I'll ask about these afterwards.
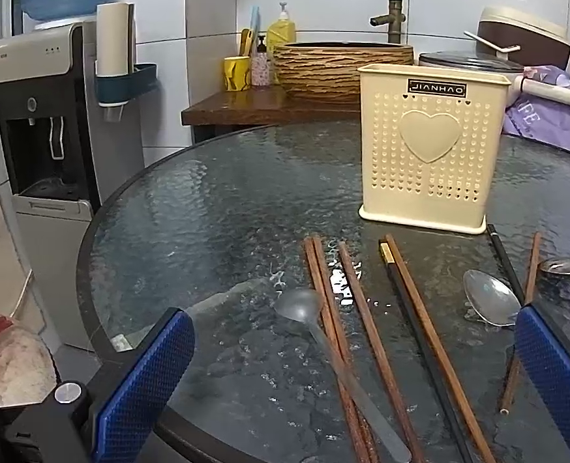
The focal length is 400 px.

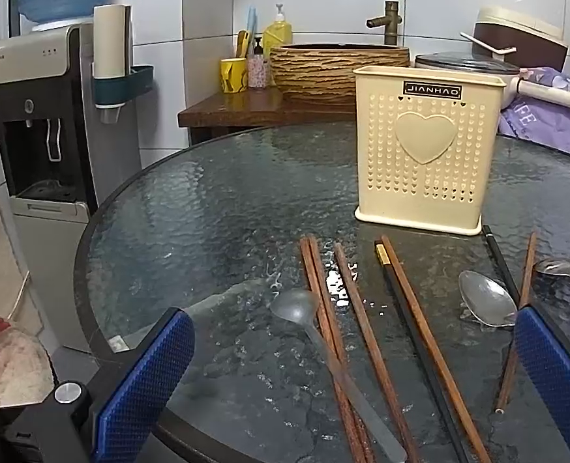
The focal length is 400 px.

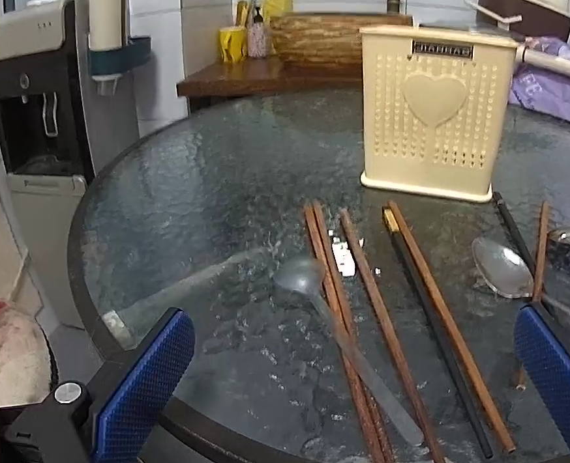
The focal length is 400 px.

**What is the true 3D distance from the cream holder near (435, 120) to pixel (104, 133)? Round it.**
Looks like 84cm.

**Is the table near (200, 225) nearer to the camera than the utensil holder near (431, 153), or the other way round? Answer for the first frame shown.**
The closer one is the utensil holder.

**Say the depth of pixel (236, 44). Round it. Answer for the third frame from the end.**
Maybe 128cm.

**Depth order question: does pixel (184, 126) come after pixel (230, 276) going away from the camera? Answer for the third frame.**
Yes.

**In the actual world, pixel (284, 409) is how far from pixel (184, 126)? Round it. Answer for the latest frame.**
My estimate is 50cm.

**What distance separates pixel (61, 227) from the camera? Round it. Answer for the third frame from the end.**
Somewhere near 93cm.

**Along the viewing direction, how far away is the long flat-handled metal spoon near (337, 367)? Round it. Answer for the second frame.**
Approximately 24cm.

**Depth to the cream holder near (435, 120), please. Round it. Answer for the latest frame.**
Close to 33cm.

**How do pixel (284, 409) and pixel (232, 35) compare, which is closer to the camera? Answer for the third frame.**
That would be pixel (284, 409).

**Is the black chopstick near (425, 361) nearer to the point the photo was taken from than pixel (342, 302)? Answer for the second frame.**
Yes.

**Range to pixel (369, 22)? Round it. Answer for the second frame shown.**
It's 104cm away.

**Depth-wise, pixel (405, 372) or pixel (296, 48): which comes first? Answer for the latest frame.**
The nearer one is pixel (405, 372).

